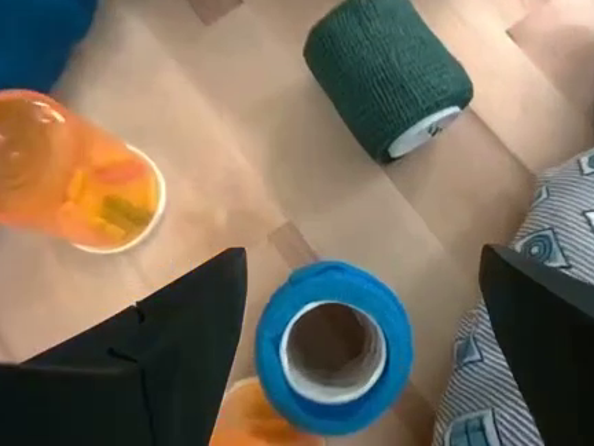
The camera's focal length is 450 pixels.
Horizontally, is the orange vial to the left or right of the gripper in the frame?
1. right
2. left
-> 2
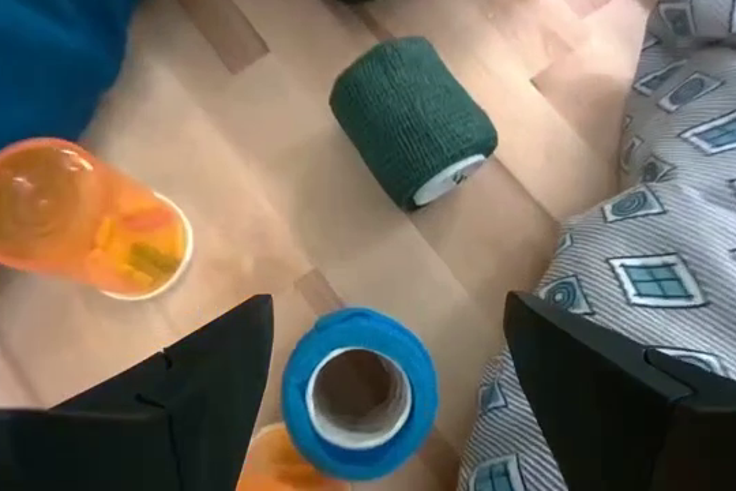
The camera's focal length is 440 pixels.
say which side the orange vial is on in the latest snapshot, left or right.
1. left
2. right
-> 1
